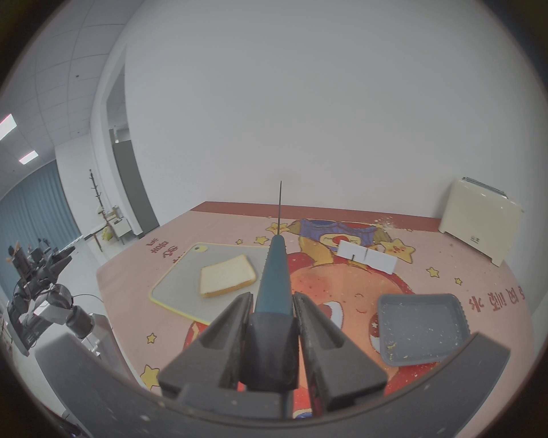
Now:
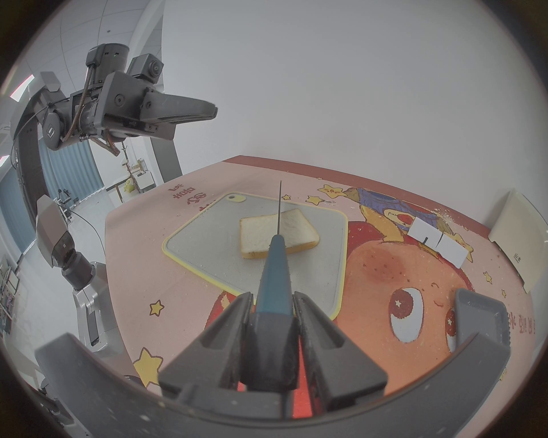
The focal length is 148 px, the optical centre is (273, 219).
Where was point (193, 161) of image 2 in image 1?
[166, 209]
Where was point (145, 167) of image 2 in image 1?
[120, 214]
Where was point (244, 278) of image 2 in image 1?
[206, 311]
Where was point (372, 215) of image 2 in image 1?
[308, 244]
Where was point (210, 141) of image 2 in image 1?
[178, 189]
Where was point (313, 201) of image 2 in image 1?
[260, 241]
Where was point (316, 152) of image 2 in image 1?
[266, 192]
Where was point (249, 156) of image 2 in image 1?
[213, 201]
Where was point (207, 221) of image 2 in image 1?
[179, 271]
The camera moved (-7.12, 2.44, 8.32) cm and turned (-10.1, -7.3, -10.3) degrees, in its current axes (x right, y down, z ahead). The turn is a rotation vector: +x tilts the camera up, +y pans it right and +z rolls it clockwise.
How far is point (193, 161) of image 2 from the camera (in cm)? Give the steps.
Match in image 1: (166, 209)
Lens distortion: too large to triangulate
Depth ≈ 97.0 cm
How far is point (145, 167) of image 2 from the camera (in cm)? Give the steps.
Match in image 1: (120, 214)
Lens distortion: too large to triangulate
Depth ≈ 208.6 cm
